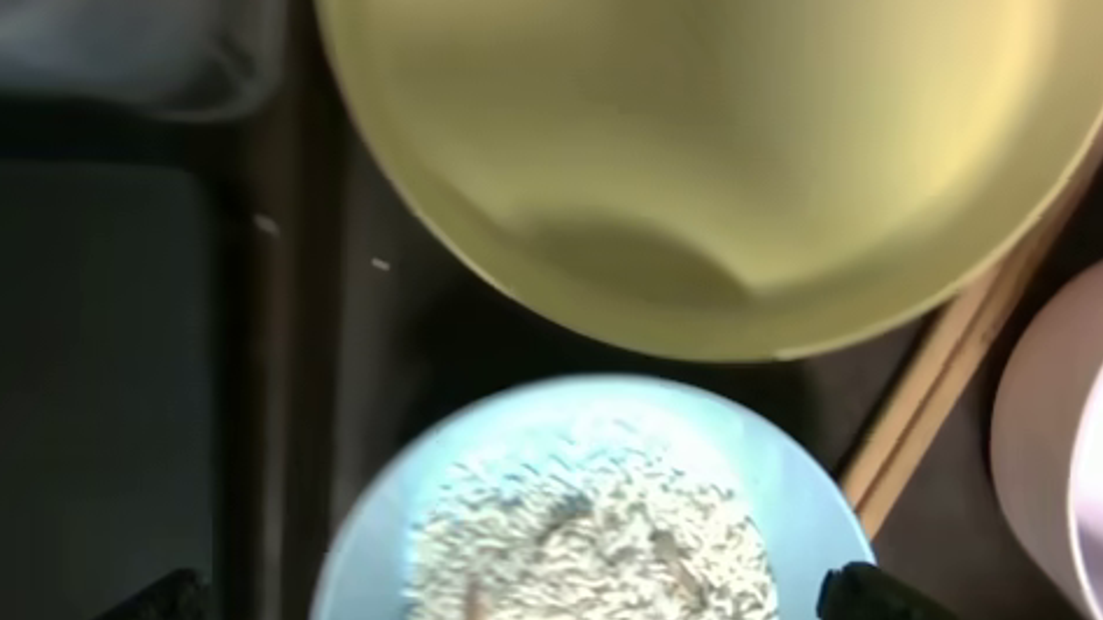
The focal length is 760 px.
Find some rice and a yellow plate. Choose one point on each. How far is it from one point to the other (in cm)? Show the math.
Rice: pixel (591, 586), depth ≈ 19.1 cm
Yellow plate: pixel (726, 124), depth ≈ 19.0 cm
Gap across the image ≈ 12.1 cm
Depth gap = 19.1 - 19.0 = 0.1 cm
Distance = sqrt(gap across the image^2 + depth gap^2) = sqrt(12.1^2 + 0.1^2) = 12.1 cm
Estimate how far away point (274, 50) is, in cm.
18.5
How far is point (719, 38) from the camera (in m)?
0.188
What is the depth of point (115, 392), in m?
0.195
